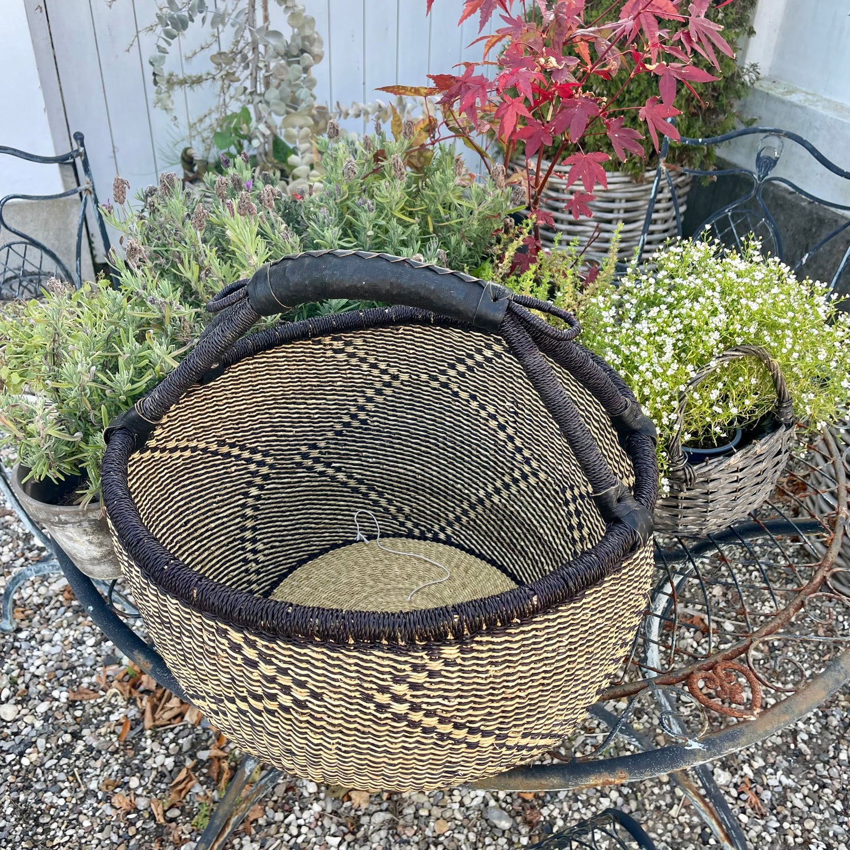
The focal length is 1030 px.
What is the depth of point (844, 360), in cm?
99.8
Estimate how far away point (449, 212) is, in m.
1.19
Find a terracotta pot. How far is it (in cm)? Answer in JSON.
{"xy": [70, 526], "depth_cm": 91.0}
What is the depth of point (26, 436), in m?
0.91
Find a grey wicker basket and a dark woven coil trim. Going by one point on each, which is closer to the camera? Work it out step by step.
Grey wicker basket: at (729, 473), depth ≈ 92.2 cm
Dark woven coil trim: at (362, 620), depth ≈ 69.4 cm
Comparison: 69.4 < 92.2
Answer: dark woven coil trim
